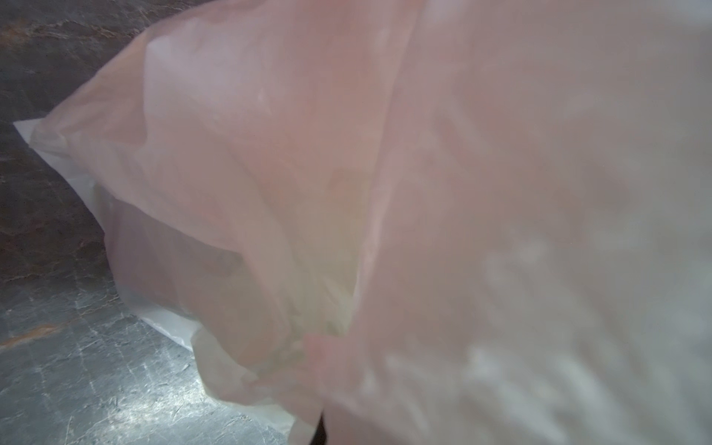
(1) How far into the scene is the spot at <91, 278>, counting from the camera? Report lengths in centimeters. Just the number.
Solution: 16.2
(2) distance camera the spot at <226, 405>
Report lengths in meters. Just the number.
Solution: 0.191
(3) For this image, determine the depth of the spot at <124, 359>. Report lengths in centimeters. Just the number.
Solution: 16.7
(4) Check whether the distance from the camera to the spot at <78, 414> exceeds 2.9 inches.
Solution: Yes.
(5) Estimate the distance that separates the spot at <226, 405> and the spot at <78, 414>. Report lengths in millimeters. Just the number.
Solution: 85
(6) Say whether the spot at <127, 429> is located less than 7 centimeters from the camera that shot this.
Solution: No.
